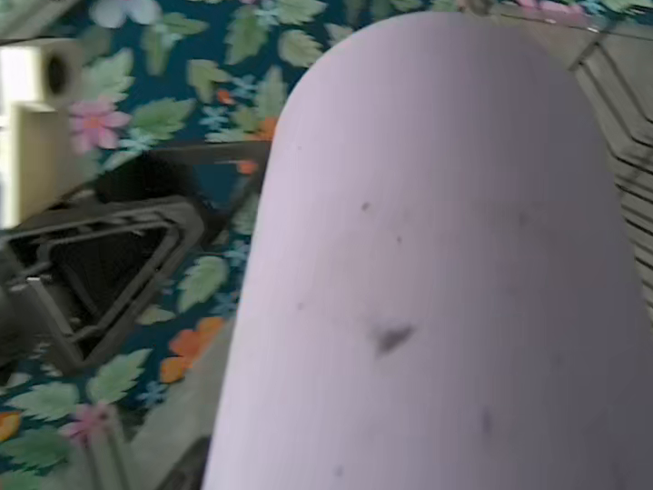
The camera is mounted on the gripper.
distance from the point at (648, 13) to the point at (99, 479) (centimeters): 82.1
measured depth of the point at (353, 99) (centimeters): 10.7
front-most of the point at (648, 13), the point at (6, 347): point at (6, 347)
range the point at (6, 347) to the point at (378, 401) (centimeters): 32.9
